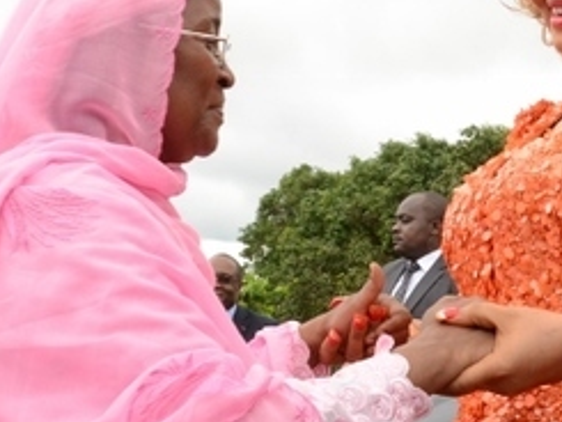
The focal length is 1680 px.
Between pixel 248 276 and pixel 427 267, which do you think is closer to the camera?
pixel 427 267

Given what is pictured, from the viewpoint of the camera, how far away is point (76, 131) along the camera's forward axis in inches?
95.9

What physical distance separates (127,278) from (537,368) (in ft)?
1.72

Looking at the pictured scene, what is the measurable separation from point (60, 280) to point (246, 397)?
0.90 ft

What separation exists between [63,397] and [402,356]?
429 mm

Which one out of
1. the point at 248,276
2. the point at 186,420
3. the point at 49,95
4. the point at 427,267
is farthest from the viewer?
the point at 248,276

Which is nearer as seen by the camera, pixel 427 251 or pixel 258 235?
pixel 427 251

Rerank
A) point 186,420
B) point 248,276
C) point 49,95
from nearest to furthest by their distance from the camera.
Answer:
point 186,420, point 49,95, point 248,276

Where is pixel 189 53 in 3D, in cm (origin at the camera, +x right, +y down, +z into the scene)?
(-14, -24, 257)

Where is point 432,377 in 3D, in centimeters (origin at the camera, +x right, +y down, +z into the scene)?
(19, 20, 207)

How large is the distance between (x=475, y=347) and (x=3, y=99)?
82cm

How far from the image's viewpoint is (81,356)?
2077 millimetres

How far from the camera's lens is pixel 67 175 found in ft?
7.36

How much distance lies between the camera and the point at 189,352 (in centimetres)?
209

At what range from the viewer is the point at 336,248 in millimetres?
21134

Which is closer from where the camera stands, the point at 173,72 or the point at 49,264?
the point at 49,264

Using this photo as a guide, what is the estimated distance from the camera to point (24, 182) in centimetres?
224

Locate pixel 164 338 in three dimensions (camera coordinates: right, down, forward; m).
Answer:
(-0.14, 0.16, 2.09)

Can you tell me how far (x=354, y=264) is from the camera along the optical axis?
20.7 meters

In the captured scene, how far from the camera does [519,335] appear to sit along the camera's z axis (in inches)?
77.2

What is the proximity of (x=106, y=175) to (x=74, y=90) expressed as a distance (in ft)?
0.70

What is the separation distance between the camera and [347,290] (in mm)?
19999

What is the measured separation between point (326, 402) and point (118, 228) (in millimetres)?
351
